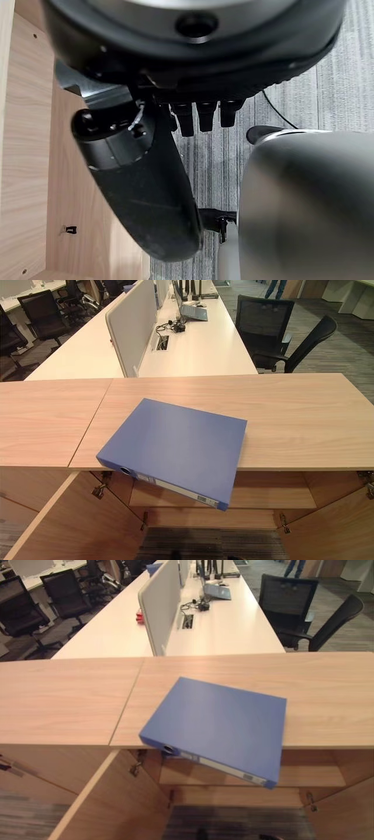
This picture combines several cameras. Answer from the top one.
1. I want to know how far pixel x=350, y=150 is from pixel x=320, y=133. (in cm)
Roughly 1.6 cm.
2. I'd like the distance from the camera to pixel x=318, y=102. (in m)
Roughly 0.525 m.
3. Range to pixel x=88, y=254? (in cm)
Roughly 50.6 cm.
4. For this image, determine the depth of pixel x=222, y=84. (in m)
Roughly 0.061 m.
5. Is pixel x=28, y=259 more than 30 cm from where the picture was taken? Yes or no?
Yes.
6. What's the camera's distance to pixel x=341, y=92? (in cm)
Roughly 51.7 cm.
